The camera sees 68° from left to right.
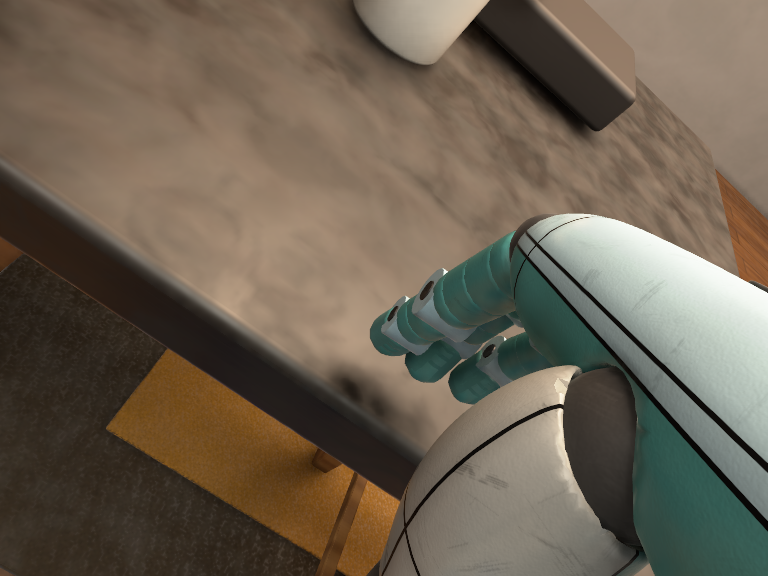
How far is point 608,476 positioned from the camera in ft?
0.26

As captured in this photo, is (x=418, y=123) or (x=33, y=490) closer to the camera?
(x=418, y=123)

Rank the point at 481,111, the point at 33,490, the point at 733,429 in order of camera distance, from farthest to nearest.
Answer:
1. the point at 33,490
2. the point at 481,111
3. the point at 733,429

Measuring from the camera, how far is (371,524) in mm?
1040

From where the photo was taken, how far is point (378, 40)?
414 mm

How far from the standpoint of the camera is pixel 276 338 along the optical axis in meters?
0.24

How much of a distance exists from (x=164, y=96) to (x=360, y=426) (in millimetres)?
179

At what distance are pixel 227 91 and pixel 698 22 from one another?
12.362 feet

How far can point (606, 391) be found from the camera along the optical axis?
0.09 meters

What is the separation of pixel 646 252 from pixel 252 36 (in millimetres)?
299

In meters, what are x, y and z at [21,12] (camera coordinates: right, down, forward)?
(-0.157, -0.119, 0.249)

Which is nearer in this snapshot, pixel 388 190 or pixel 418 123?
pixel 388 190

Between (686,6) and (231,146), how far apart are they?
3754mm

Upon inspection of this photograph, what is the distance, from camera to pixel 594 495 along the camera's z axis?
0.08m

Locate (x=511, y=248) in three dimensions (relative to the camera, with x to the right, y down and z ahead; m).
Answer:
(0.033, -0.010, 0.149)

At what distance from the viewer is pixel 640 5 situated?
328.6cm

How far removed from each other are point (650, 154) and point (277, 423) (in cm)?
74.0

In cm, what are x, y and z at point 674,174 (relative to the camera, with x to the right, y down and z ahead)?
(33.7, -13.2, 66.5)

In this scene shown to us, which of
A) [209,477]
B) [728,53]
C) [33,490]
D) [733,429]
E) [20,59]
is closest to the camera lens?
[733,429]

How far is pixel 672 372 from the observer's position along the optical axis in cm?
7.6

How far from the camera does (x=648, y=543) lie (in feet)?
0.24

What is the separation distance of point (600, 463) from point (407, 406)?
0.19m

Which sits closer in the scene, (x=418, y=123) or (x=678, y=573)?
(x=678, y=573)
